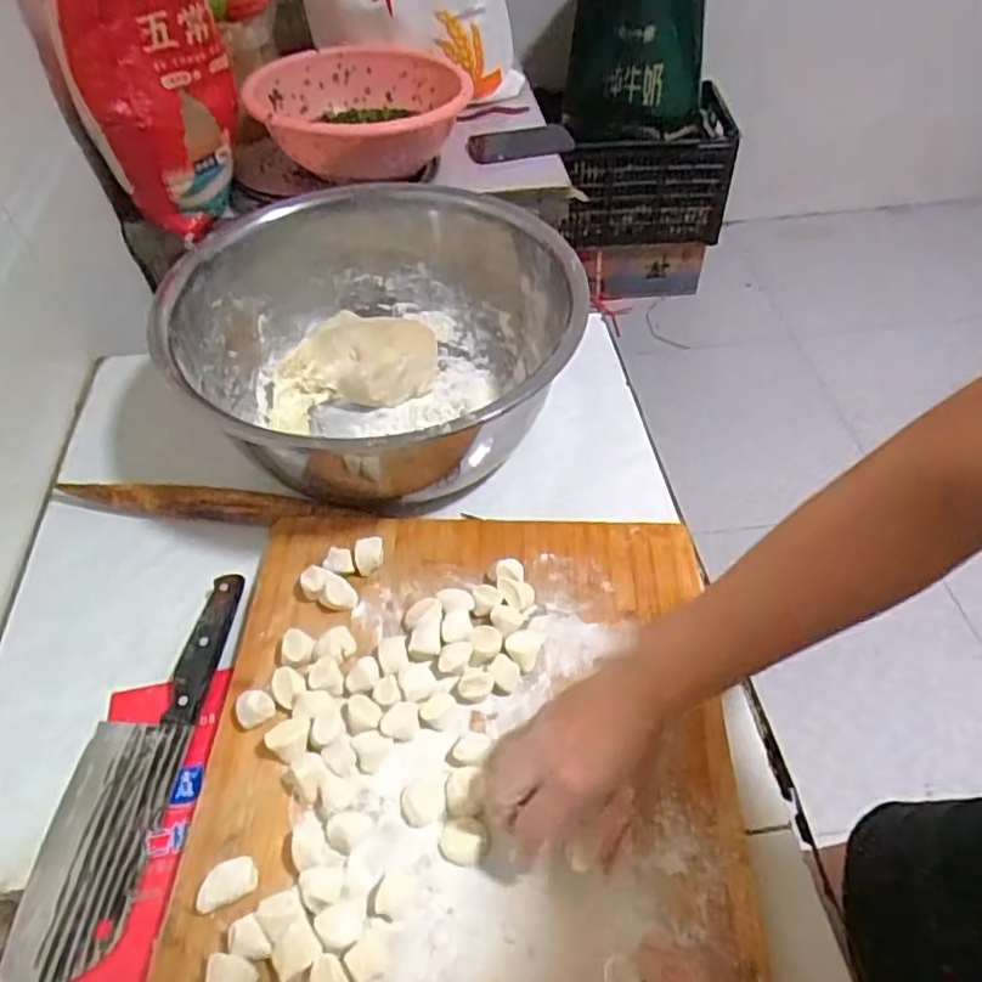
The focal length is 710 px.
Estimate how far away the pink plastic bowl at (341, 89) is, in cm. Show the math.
Opposite edges: (240, 96), (473, 96)
Physical size ≈ 32.3 cm
Apparent size = 473 − 240 = 233 px
Distance = focal length × physical size / apparent size = 710 × 32.3 / 233 = 98.4 cm
